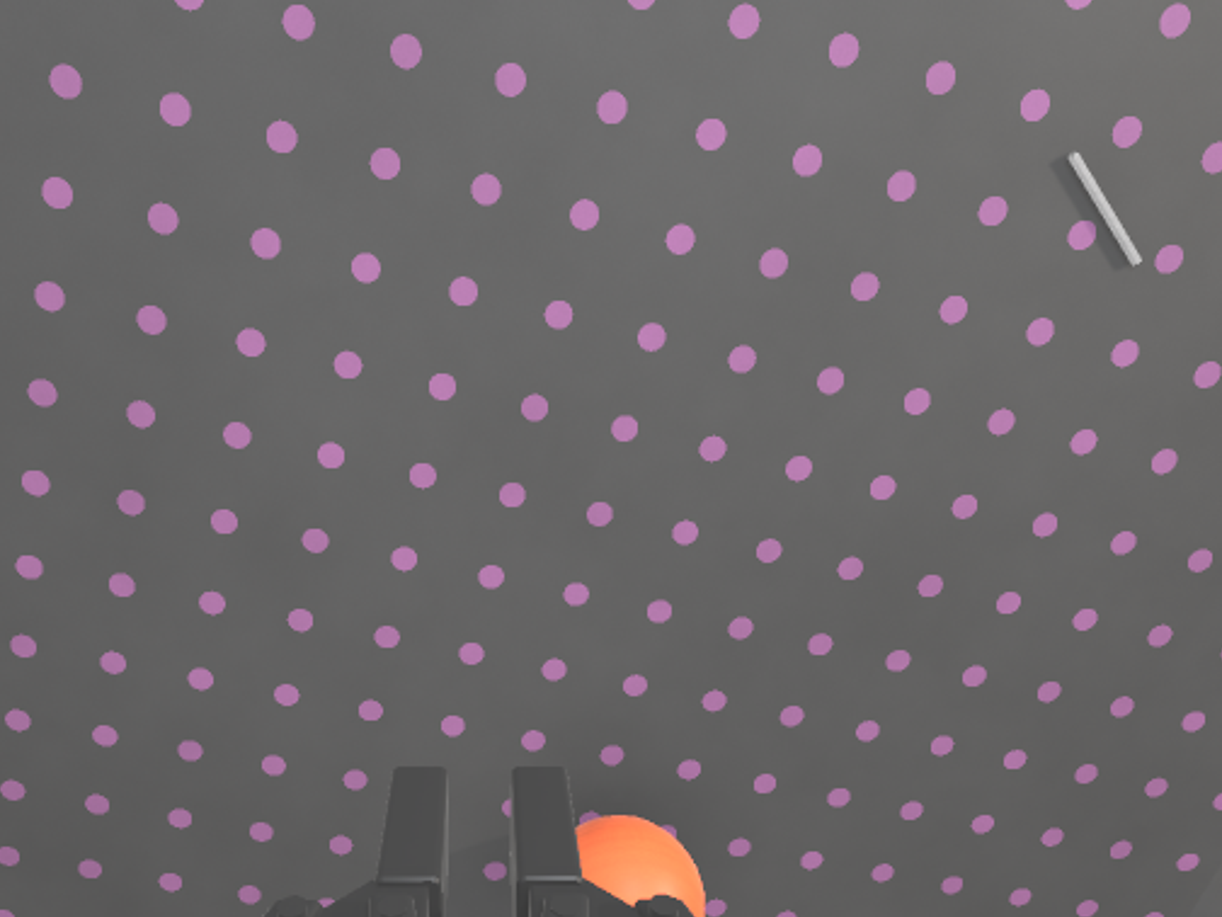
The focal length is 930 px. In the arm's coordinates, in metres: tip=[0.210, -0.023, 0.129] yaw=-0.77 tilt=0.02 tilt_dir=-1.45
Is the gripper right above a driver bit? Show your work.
Driver bit: pixel (1104, 207)
Going straight down, the gripper lands at: (473, 555)
Gap right in the image: about 0.184 m
Gap up in the image: about 0.110 m
Image right, in the arm's axes = (cos(yaw), sin(yaw)) = (cos(-0.77), sin(-0.77)) = (0.718, -0.696)
Image up, in the arm's axes = (-sin(yaw), cos(yaw)) = (0.696, 0.718)
Move = gap right * image right + gap up * image up = 0.184 * (0.718, -0.696) + 0.110 * (0.696, 0.718) = (0.209, -0.049) m
Target = tip + move = (0.210, -0.023) + (0.209, -0.049) = (0.419, -0.072) m
Distance to move = sqrt(0.209^2 + (-0.049)^2) = 0.215 m
Lined up (within 0.02 m)? 0.215 >= 0.02, so no
